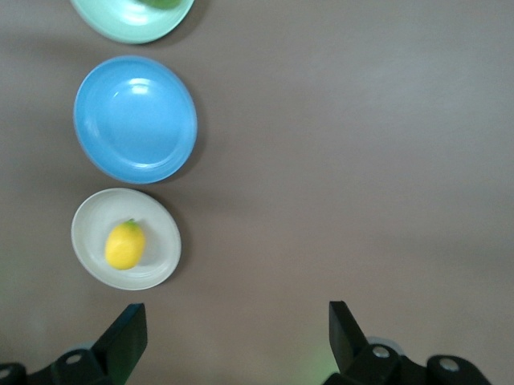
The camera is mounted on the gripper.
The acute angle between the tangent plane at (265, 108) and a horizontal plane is 0°.
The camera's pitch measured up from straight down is 16°.
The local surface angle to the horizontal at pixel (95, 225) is 15°.
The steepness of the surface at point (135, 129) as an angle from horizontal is 1°.
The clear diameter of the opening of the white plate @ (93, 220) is 188 mm.
